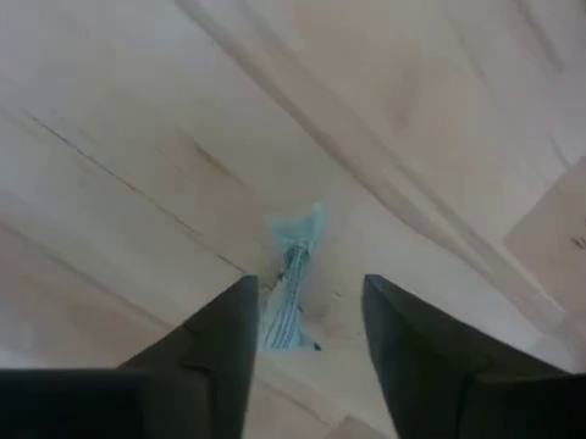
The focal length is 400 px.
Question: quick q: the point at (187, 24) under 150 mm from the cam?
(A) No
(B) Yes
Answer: (B) Yes

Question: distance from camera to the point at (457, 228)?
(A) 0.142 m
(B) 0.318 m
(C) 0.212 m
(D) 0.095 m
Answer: (A) 0.142 m

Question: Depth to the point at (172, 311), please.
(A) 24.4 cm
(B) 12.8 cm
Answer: (B) 12.8 cm

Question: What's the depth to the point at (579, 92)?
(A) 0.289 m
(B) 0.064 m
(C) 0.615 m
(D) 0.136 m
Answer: (D) 0.136 m

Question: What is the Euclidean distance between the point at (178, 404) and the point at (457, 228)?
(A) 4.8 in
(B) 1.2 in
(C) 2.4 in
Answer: (A) 4.8 in

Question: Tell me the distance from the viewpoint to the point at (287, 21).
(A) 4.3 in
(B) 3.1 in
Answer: (A) 4.3 in

